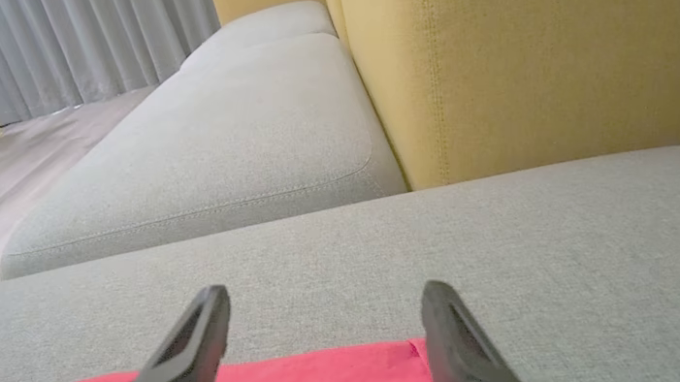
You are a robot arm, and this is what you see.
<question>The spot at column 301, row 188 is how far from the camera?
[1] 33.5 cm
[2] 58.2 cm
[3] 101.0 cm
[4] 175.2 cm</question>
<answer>2</answer>
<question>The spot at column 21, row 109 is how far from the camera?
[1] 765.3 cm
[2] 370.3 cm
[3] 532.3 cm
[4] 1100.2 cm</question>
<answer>2</answer>
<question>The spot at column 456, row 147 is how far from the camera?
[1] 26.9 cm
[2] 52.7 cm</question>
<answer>2</answer>
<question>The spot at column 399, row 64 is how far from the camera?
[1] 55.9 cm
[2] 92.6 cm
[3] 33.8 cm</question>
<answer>1</answer>
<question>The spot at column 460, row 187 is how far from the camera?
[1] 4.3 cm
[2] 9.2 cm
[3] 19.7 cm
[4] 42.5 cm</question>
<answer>4</answer>
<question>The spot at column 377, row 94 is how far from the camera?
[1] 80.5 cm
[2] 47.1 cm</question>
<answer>1</answer>
